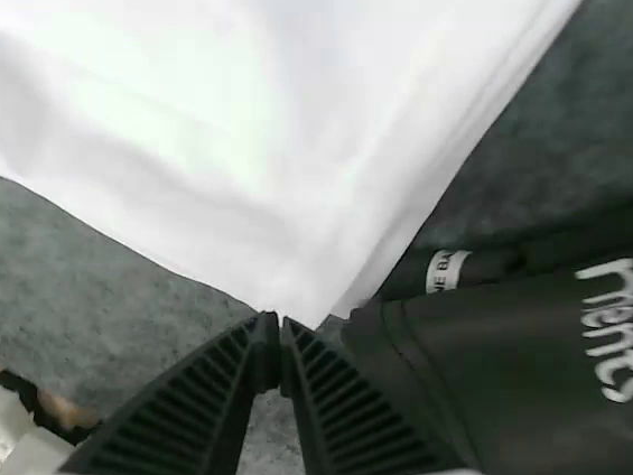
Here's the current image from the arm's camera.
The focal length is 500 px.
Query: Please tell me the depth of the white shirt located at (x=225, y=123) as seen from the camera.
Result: 152 millimetres
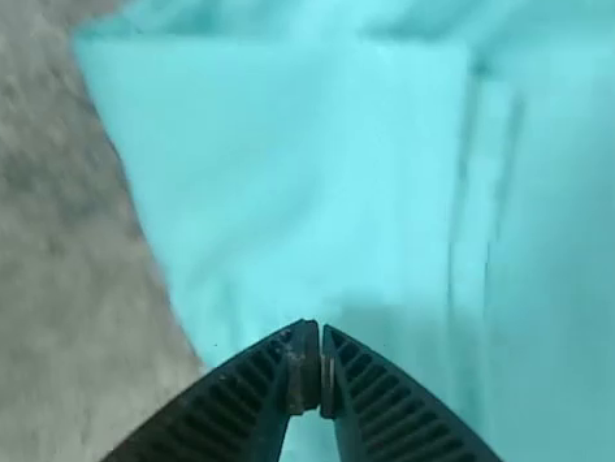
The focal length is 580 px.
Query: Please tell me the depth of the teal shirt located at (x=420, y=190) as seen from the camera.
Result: 142 millimetres
